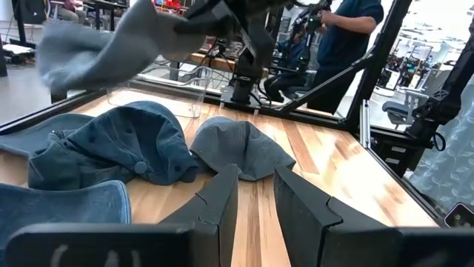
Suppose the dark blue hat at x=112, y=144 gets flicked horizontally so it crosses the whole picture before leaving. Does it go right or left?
Right
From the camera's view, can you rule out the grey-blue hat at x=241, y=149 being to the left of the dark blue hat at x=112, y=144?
Yes
